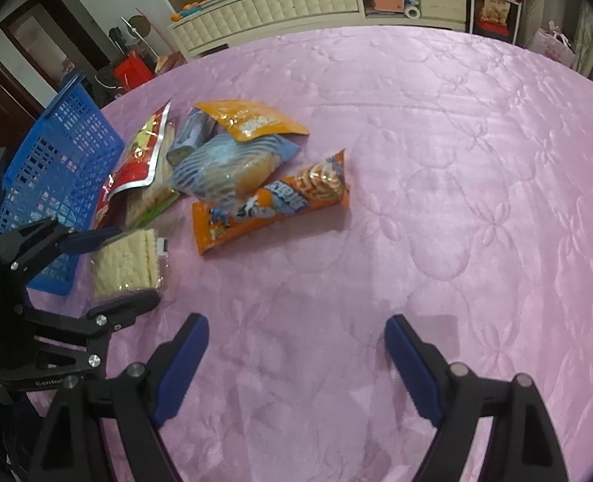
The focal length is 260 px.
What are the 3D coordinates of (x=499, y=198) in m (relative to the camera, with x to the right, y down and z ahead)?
(0.127, -0.027, 0.123)

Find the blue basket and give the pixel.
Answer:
(59, 158)

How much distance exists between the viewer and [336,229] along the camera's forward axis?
14.7 centimetres

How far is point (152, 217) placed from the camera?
191 mm

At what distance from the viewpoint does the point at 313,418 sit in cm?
10.7

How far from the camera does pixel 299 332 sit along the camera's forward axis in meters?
0.128

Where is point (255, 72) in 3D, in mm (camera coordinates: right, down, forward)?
(-48, -199, 254)

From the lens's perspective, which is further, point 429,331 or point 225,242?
point 225,242

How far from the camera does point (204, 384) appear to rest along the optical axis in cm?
12.8

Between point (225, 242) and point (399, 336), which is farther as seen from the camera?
point (225, 242)

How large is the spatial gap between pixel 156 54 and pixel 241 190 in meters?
2.175

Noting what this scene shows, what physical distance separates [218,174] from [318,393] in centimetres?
13.8

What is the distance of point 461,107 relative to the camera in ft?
0.519

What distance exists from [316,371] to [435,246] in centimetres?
9.1

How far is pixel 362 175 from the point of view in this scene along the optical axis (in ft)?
0.513

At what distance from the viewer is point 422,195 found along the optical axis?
0.140m

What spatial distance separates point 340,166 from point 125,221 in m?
0.186
